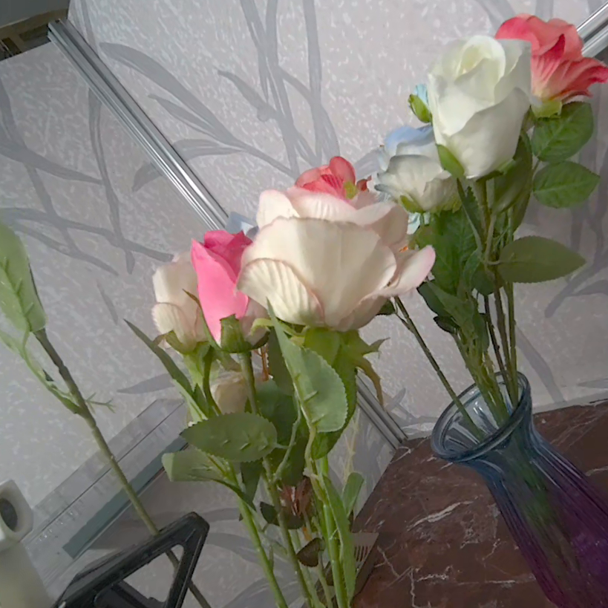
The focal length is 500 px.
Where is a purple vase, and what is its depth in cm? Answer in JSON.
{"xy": [582, 546], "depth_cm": 44.5}
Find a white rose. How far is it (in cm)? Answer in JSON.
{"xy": [478, 79], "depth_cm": 22.3}
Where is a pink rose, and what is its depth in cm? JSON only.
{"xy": [567, 73], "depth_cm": 36.6}
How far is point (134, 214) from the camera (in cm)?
88.7
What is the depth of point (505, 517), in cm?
46.6
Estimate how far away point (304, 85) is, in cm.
70.5
